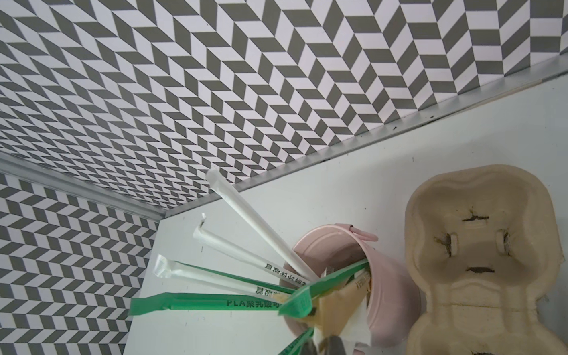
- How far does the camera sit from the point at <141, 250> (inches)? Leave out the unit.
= 29.9
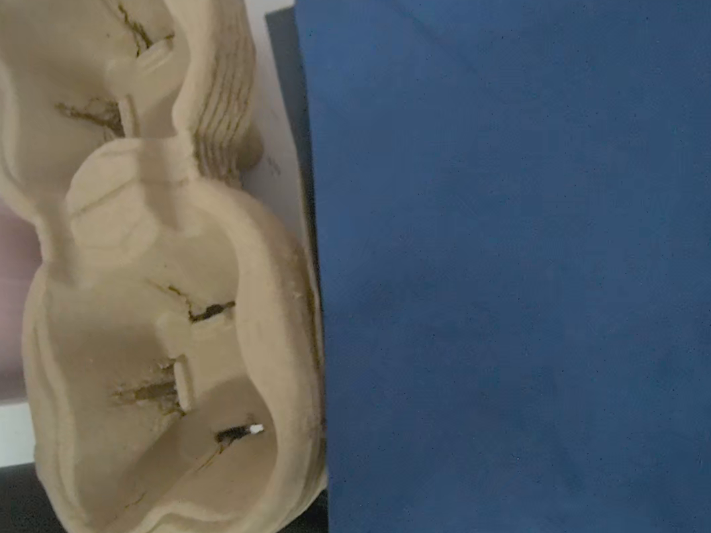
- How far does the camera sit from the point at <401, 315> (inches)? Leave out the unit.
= 4.7
